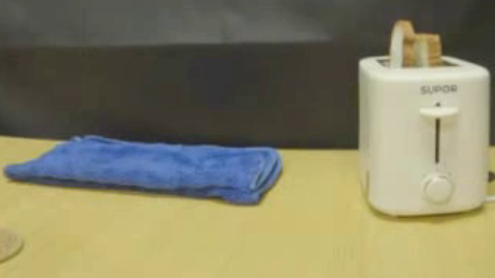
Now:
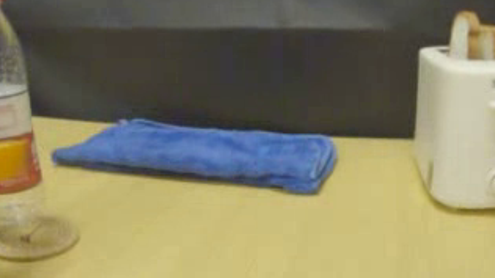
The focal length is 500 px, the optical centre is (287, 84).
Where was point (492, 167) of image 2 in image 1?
[426, 173]
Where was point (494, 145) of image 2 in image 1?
[426, 151]
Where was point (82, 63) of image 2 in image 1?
[37, 82]
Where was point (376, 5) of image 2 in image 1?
[317, 17]
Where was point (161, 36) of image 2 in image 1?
[111, 54]
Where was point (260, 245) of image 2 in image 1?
[199, 255]
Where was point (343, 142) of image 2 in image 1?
[289, 153]
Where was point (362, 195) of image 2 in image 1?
[303, 204]
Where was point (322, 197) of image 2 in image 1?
[263, 207]
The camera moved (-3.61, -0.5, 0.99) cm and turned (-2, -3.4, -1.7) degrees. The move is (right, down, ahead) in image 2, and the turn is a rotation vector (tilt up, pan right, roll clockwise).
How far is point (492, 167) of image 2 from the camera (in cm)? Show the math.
Match in image 1: (426, 173)
Lens distortion: too large to triangulate
Depth by eye: about 43.5 cm
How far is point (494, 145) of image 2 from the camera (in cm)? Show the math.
Match in image 1: (426, 151)
Lens distortion: too large to triangulate
Depth by eye: about 43.1 cm
